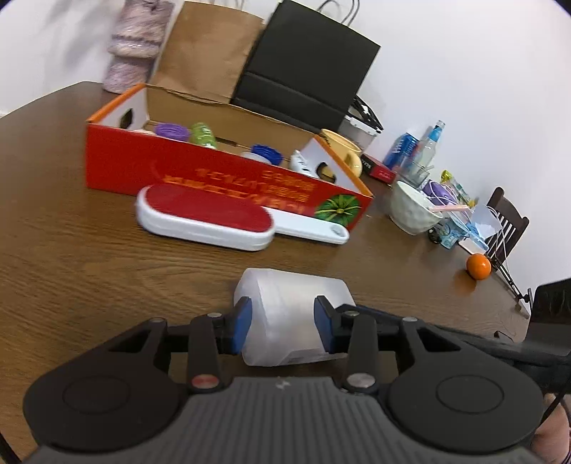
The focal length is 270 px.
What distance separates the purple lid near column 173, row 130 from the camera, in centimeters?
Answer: about 34.6 cm
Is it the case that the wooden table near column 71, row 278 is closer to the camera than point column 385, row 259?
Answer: yes
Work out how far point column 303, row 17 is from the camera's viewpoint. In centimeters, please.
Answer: about 42.6 cm
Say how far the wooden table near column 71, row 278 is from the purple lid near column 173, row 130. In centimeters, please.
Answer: about 27.5 cm
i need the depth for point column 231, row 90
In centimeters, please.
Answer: about 53.0 cm
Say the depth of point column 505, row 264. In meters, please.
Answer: about 1.137 m
